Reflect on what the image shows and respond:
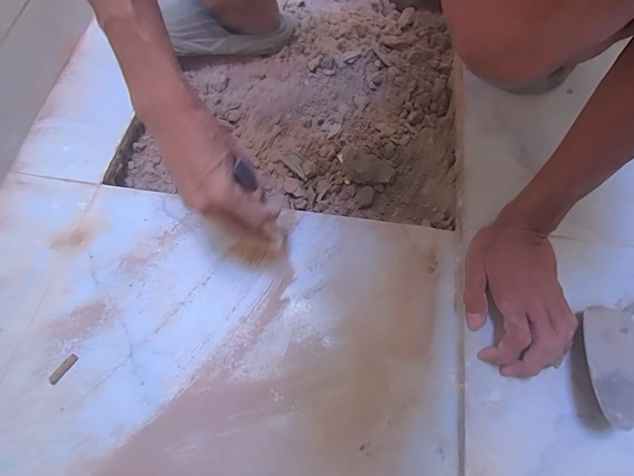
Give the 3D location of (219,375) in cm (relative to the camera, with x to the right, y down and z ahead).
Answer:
(-10.8, 15.2, 42.7)

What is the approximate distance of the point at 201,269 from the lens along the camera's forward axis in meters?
0.483

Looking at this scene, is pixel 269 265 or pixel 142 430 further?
pixel 269 265

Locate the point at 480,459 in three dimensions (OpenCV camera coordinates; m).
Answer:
(0.156, 0.211, 0.366)

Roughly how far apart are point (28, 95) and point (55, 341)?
1.266 feet

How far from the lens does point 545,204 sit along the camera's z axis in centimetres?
39.0

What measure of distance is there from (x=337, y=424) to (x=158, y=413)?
19.0 centimetres

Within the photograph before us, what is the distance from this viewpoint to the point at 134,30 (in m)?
0.328

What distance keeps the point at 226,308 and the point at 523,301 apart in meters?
0.328

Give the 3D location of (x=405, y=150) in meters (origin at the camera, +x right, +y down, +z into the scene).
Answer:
(0.136, -0.134, 0.586)

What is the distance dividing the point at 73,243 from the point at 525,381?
563 millimetres

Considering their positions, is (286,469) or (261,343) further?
(261,343)

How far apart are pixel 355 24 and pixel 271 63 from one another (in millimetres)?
181

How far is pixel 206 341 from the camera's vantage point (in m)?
0.445

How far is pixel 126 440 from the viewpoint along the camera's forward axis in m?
0.400

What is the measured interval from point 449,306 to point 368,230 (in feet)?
0.447

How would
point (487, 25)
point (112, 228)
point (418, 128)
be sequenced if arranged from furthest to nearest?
point (418, 128) → point (112, 228) → point (487, 25)

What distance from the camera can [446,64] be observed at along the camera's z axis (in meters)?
0.664

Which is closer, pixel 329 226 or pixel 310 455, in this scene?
pixel 310 455

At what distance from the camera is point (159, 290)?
0.474 metres

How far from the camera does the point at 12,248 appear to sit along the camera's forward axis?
499 mm

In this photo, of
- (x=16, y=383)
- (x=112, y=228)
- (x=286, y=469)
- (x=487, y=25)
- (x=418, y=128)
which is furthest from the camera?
(x=418, y=128)

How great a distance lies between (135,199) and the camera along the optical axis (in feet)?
1.745
